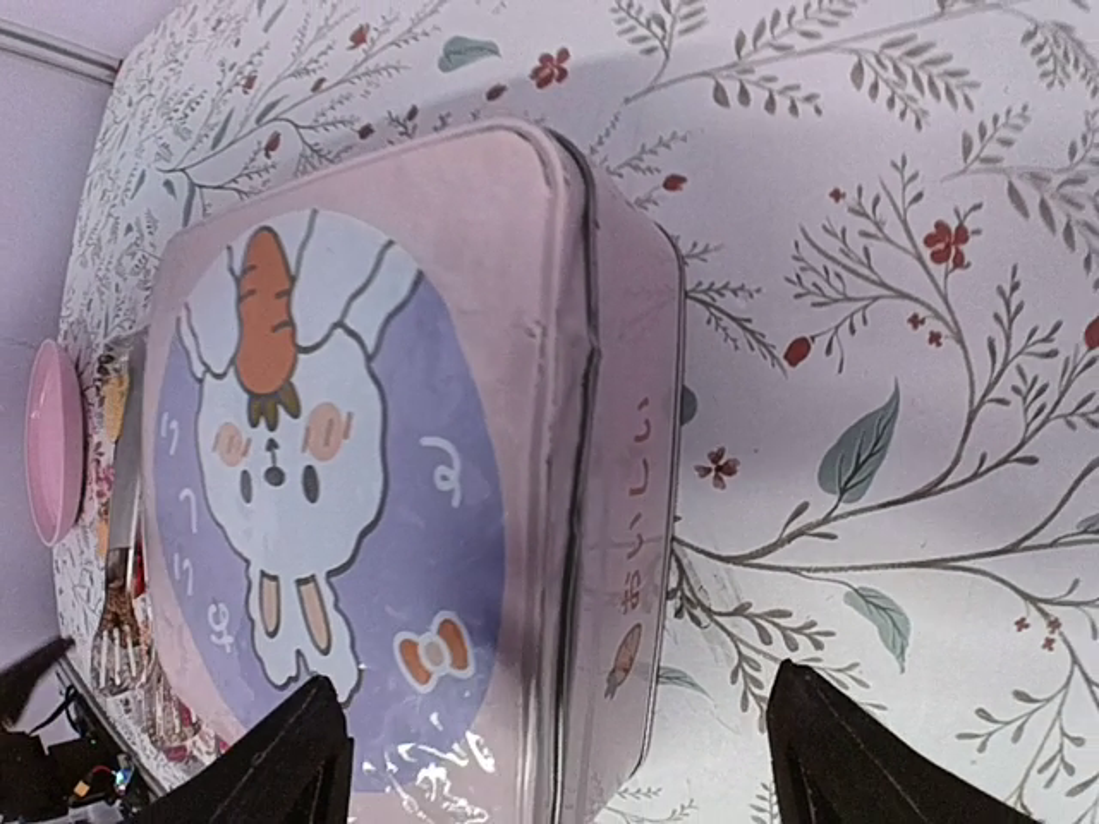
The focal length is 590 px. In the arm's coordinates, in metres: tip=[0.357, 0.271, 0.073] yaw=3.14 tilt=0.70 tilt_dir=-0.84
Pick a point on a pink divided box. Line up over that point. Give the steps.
Pink divided box: pixel (414, 369)
Where the gripper would land: (624, 656)
Gap right in the picture ≈ -0.034 m
Gap up in the picture ≈ 0.062 m
Picture right, in the arm's axes = (cos(yaw), sin(yaw)) = (cos(3.14), sin(3.14)) = (-1.000, 0.002)
Picture up, in the arm's axes = (-sin(yaw), cos(yaw)) = (-0.002, -1.000)
Move = gap right × picture right + gap up × picture up = -0.034 × (-1.000, 0.002) + 0.062 × (-0.002, -1.000) = (0.034, -0.062) m
Target = tip + move = (0.357, 0.271) + (0.034, -0.062) = (0.391, 0.209) m
Length of the move = √(0.034² + (-0.062)²) = 0.071 m
Lined up before the move (within 0.02 m)? 0.071 ≥ 0.02, so no
